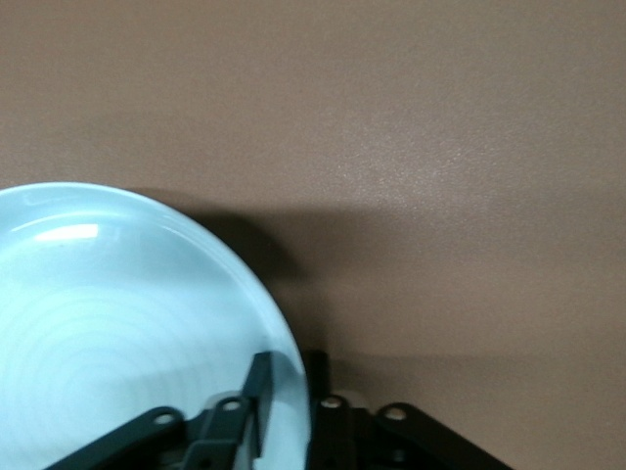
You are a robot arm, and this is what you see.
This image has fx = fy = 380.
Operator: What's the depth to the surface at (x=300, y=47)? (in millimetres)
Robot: 150
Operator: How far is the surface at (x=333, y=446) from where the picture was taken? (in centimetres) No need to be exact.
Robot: 9
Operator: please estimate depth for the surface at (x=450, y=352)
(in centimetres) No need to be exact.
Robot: 16
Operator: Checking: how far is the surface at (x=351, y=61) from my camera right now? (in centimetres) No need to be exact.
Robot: 15
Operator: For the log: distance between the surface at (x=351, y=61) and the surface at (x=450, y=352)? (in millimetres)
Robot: 125
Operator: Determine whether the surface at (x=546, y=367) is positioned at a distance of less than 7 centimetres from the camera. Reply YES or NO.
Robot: NO
